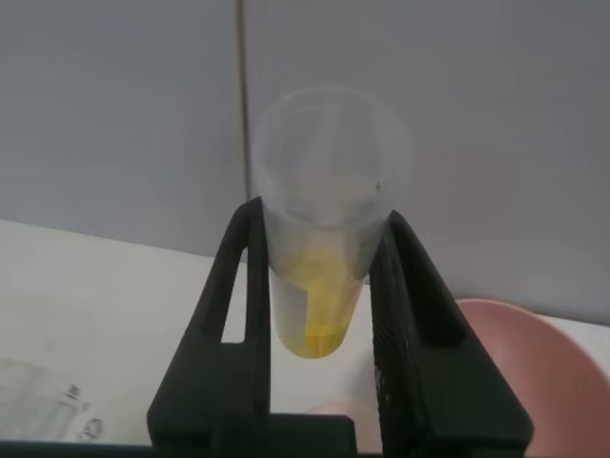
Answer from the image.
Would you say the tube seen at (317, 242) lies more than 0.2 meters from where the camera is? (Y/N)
N.
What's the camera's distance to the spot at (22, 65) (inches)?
12.3 inches.
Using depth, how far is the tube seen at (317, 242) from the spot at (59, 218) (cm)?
43.3 centimeters.
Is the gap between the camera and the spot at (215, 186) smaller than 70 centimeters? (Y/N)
Y.
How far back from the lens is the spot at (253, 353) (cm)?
7.7 centimeters.
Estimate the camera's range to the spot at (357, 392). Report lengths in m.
0.354 meters.
